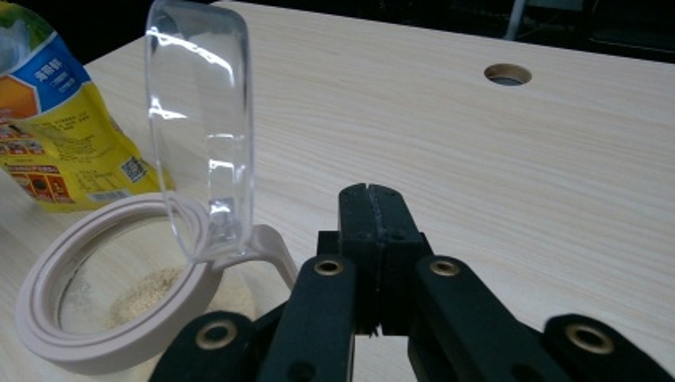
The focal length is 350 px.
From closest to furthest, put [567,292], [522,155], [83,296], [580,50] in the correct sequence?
[83,296] < [567,292] < [522,155] < [580,50]

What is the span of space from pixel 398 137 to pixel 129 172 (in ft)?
0.762

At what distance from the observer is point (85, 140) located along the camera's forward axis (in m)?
0.239

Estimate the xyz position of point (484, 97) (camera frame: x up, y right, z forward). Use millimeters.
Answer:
(97, 154, 360)

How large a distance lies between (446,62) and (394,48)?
0.075 meters

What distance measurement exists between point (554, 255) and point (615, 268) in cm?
3.5

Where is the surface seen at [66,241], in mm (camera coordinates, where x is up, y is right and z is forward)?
(-23, -124, 157)

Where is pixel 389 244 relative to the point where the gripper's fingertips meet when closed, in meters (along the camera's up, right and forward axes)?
(-0.006, 0.003, -0.034)

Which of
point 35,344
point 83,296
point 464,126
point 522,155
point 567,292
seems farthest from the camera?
point 464,126

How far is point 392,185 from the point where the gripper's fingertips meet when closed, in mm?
180

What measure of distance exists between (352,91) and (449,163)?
0.492 feet

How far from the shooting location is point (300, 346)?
5.2 centimetres

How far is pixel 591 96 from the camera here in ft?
1.136

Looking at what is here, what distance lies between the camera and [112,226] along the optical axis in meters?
0.169

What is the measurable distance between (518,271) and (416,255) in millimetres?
182

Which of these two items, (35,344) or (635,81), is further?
(635,81)

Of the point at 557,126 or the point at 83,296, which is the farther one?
the point at 557,126

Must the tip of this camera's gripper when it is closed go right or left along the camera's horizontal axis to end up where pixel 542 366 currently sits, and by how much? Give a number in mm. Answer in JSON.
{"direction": "right", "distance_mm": 20}

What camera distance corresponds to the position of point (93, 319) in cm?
17.3

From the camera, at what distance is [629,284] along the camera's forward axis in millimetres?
214

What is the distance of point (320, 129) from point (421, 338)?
292 mm

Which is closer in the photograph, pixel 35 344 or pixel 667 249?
pixel 35 344

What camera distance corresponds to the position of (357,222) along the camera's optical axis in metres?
0.089

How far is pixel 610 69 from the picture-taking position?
376mm

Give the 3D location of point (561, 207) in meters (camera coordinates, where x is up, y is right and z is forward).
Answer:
(-0.013, 0.168, 0.257)

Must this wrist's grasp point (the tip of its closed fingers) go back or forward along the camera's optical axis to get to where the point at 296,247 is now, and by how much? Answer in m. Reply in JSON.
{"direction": "forward", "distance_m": 0.142}

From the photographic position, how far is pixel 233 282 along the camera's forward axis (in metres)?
0.219
